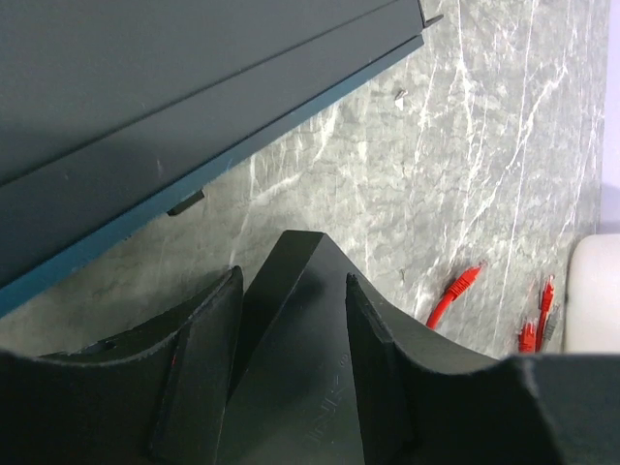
the red plug at (455,290) camera depth ... 26.9 cm
depth to the point at (300,407) ... 14.8 cm
the red plug at (455,290)–the box at (299,358) distance ... 16.4 cm
